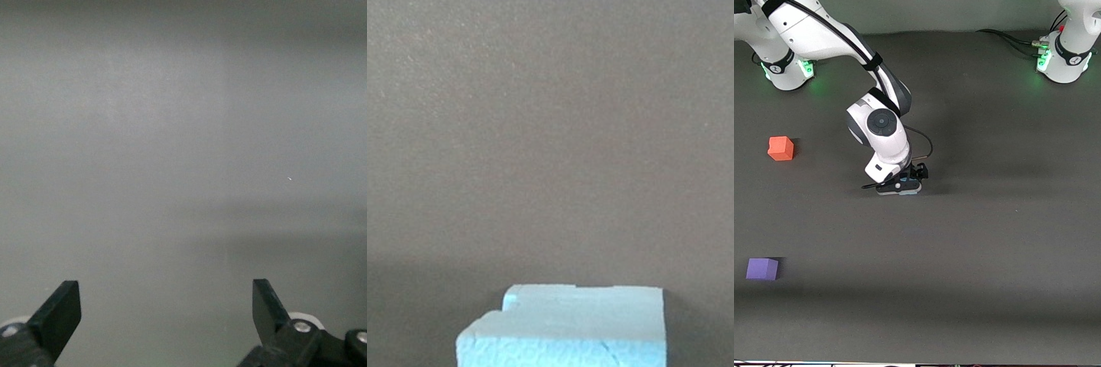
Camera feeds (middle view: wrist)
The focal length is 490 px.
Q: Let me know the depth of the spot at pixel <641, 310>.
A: ~16.6 cm
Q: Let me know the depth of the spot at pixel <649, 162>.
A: ~18.9 cm
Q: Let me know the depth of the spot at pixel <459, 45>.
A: ~19.9 cm
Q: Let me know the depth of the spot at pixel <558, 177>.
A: ~19.4 cm
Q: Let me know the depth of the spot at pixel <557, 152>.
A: ~19.4 cm
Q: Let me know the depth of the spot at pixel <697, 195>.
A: ~18.6 cm
